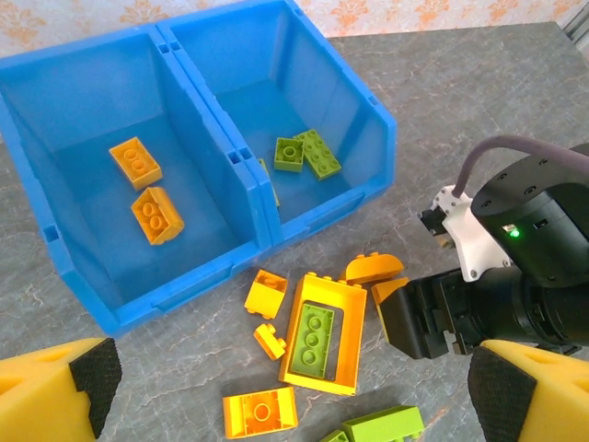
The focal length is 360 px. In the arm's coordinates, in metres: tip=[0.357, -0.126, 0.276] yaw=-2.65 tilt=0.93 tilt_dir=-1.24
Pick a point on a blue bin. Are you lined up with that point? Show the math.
Blue bin: pixel (182, 62)
Where the gripper would land if lowered vertically: (236, 388)
Gap right in the image ~ -0.073 m
Gap up in the image ~ 0.270 m
Image right, in the arm's axes = (cos(yaw), sin(yaw)) = (cos(-2.65), sin(-2.65)) = (-0.882, -0.472)
Image up, in the arm's axes = (-sin(yaw), cos(yaw)) = (0.472, -0.882)
Move = gap right * image right + gap up * image up = -0.073 * (-0.882, -0.472) + 0.270 * (0.472, -0.882) = (0.192, -0.204) m
Goal = tip + move = (0.357, -0.126) + (0.192, -0.204) = (0.549, -0.330) m
Distance to move = sqrt(0.192**2 + (-0.204)**2) = 0.280 m
Lined up (within 0.02 m)? 0.280 >= 0.02, so no
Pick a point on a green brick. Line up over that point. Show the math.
Green brick: pixel (319, 157)
Where the gripper would land if lowered vertically: (236, 388)
Gap right in the image ~ 0.081 m
Gap up in the image ~ 0.251 m
Image right, in the arm's axes = (cos(yaw), sin(yaw)) = (cos(-2.65), sin(-2.65)) = (-0.882, -0.472)
Image up, in the arm's axes = (-sin(yaw), cos(yaw)) = (0.472, -0.882)
Move = gap right * image right + gap up * image up = 0.081 * (-0.882, -0.472) + 0.251 * (0.472, -0.882) = (0.047, -0.260) m
Goal = tip + move = (0.357, -0.126) + (0.047, -0.260) = (0.404, -0.386) m
Distance to move = sqrt(0.047**2 + (-0.260)**2) = 0.264 m
Lined up before the move (within 0.02 m)? 0.264 >= 0.02, so no
